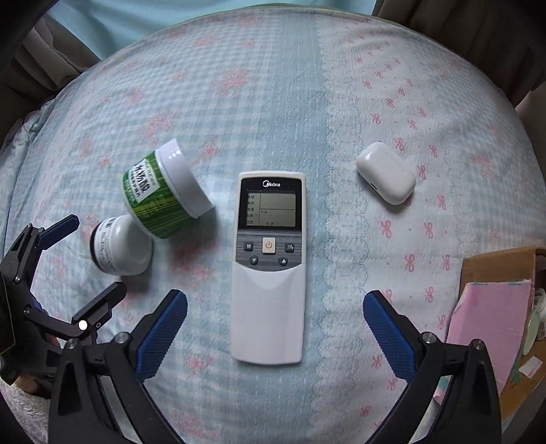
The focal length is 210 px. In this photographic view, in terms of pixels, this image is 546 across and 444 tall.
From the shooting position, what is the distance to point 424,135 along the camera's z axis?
171mm

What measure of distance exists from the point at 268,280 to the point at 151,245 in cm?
11.5

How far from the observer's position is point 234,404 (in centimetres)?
14.1

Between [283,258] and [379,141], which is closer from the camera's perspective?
[283,258]

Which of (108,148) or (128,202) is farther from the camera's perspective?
(108,148)

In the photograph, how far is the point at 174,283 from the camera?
0.167 meters

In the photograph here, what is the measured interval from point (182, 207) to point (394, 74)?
1.016 ft

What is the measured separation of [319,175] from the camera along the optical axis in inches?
6.91

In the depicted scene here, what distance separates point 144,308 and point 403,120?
0.336m

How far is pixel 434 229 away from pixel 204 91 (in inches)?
11.60

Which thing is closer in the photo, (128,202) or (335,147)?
(128,202)

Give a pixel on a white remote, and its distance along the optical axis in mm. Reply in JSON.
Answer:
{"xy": [268, 269], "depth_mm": 152}

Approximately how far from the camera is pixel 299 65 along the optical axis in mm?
201

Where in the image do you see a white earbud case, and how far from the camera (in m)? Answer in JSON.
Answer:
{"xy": [385, 172], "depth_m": 0.156}

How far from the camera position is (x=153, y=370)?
0.204ft

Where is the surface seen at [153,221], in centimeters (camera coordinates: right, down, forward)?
(-8.5, -0.8, 13.2)

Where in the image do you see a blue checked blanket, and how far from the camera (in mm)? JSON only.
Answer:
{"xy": [273, 85], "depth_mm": 197}

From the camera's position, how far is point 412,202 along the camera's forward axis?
0.535 ft

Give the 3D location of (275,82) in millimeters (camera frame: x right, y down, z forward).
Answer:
(2, -173, 197)

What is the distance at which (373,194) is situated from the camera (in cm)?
16.9
